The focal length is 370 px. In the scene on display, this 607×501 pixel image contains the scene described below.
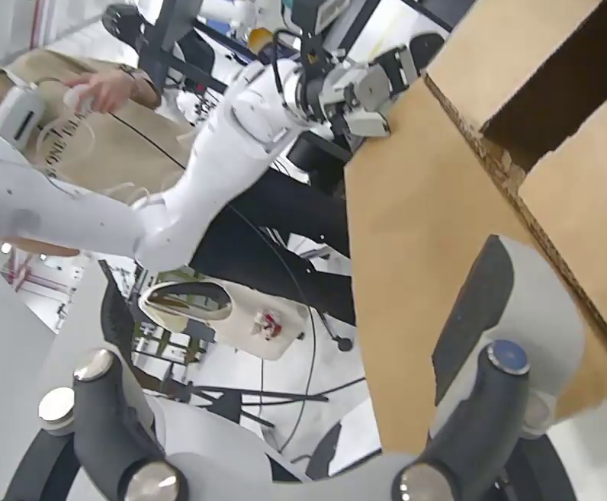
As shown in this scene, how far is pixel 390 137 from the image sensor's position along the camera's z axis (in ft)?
1.085

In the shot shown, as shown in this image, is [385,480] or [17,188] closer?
[385,480]

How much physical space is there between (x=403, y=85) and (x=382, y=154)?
0.387 feet

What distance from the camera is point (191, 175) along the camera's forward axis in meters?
0.576

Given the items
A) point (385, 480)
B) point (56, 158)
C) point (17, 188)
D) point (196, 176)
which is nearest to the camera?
point (385, 480)

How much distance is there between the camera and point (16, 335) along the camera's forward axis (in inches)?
12.79

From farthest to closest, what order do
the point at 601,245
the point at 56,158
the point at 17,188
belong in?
1. the point at 56,158
2. the point at 17,188
3. the point at 601,245

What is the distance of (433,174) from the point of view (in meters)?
0.258

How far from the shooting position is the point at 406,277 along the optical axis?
24.8cm

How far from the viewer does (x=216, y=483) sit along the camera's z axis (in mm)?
65

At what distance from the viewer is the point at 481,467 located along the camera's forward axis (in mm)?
63

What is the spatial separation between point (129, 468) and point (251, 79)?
0.495 m

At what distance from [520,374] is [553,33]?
9.59 inches

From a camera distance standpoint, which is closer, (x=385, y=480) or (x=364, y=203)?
(x=385, y=480)

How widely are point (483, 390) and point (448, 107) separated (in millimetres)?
259

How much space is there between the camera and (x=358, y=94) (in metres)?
0.372

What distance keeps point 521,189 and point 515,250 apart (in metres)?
0.127

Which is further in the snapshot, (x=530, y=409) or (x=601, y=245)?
(x=601, y=245)

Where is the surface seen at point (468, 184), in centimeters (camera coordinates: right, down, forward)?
(10.2, -3.9, 22.6)

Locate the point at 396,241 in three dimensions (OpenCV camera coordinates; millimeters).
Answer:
(66, -4, 269)

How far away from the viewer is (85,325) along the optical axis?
9.2cm

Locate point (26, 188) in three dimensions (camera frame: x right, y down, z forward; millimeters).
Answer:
(-345, -74, 444)

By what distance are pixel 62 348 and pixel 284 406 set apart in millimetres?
1706
